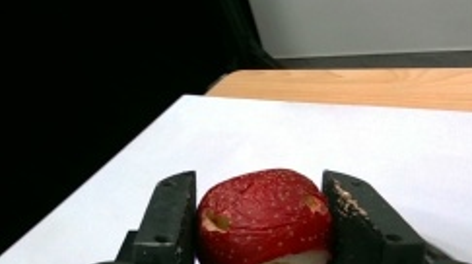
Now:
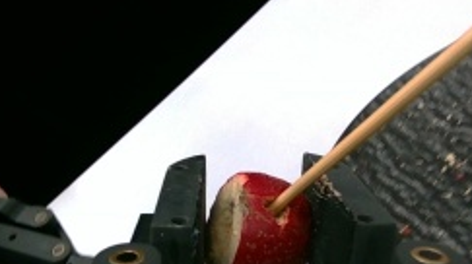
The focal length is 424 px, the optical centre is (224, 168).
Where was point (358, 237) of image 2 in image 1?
on the gripper
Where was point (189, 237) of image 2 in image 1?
on the gripper
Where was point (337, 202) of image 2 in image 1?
on the gripper
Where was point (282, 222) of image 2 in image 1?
moved
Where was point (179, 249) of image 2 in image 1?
on the gripper
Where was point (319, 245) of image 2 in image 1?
on the gripper
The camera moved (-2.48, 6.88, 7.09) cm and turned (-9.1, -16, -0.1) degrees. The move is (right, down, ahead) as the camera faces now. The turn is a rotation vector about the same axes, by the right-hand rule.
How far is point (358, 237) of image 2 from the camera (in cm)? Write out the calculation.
Match in image 1: it moves with the camera, so can't triangulate
Depth by eye ≈ 7.2 cm
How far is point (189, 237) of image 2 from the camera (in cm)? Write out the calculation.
Match in image 1: it moves with the camera, so can't triangulate
Depth by eye ≈ 7.3 cm
